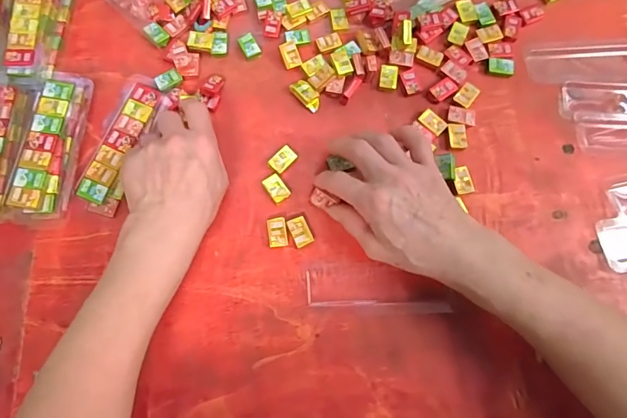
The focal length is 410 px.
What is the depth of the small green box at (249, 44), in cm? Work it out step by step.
Endpoints: (243, 35), (255, 57)
True size ≈ 2.7 cm
Size in the image = √((255 − 243)² + (57 − 35)²) = 25 px
Distance = focal length × true size ÷ size in the image = 410 × 2.7 ÷ 25 = 44.3 cm
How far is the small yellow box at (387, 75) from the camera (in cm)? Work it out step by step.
Endpoints: (388, 64), (388, 90)
True size ≈ 2.6 cm
Size in the image = 90 − 64 = 26 px
Distance = focal length × true size ÷ size in the image = 410 × 2.6 ÷ 26 = 41.0 cm
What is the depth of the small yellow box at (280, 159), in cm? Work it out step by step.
Endpoints: (272, 170), (293, 149)
True size ≈ 2.8 cm
Size in the image = √((293 − 272)² + (170 − 149)²) = 30 px
Distance = focal length × true size ÷ size in the image = 410 × 2.8 ÷ 30 = 38.3 cm
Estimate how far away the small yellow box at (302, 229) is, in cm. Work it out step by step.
Endpoints: (293, 217), (306, 246)
True size ≈ 2.9 cm
Size in the image = √((306 − 293)² + (246 − 217)²) = 32 px
Distance = focal length × true size ÷ size in the image = 410 × 2.9 ÷ 32 = 37.2 cm
